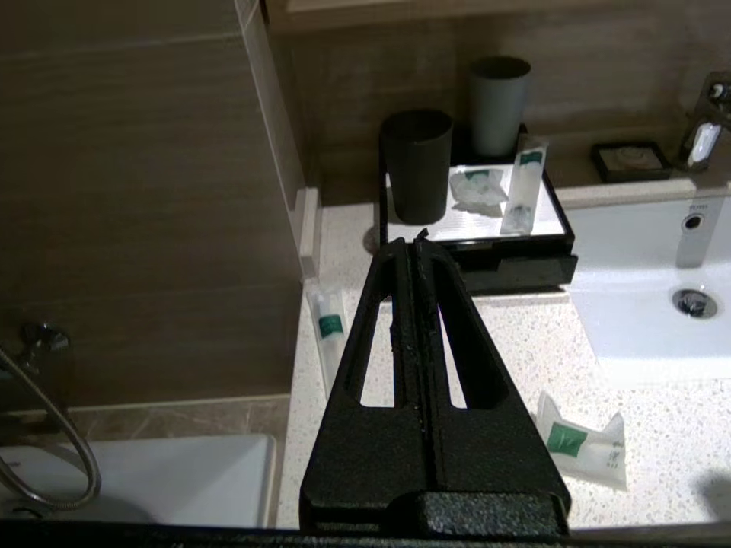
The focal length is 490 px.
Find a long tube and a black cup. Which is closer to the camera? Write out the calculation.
Long tube: pixel (59, 503), depth: about 70.5 cm
Black cup: pixel (417, 130), depth: about 54.1 cm
Comparison: 54.1 < 70.5
Closer to the camera: black cup
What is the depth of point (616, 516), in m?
0.390
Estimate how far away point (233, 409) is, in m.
0.796
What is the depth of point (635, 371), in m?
0.639
